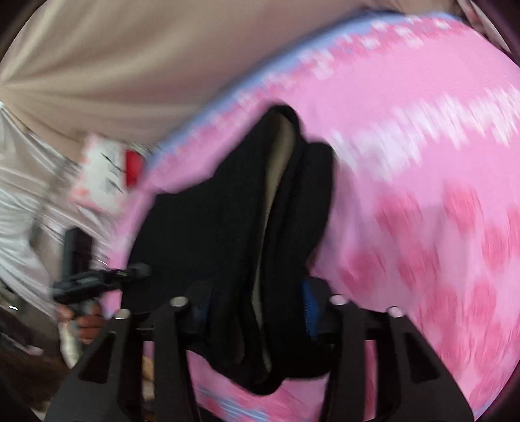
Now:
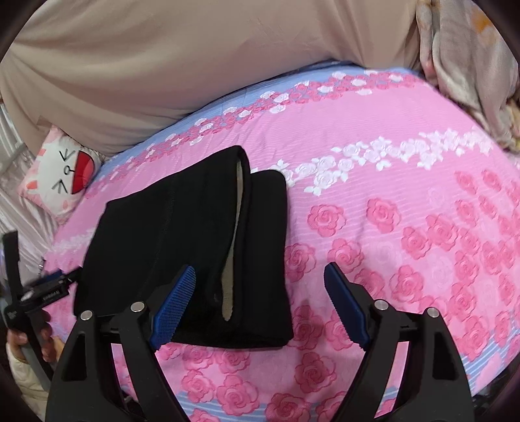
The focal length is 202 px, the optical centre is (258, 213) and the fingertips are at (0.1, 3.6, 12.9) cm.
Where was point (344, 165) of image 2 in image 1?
[414, 139]
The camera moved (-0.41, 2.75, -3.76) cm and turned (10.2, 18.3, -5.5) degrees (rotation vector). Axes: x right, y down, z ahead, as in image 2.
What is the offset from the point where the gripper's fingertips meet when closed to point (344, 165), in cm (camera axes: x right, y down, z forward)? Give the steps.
Same point in image 1: (414, 139)
Lens distortion: too large to triangulate
Estimated depth ≈ 22.1 cm
Right of the camera ≈ 10.1 cm
Down from the camera ≈ -5.7 cm
Offset = (right, down, depth) − fingertips = (10.1, -5.7, 22.1) − (0.1, 3.6, 12.9) = (10.0, -9.3, 9.2) cm
Between the fingers? no
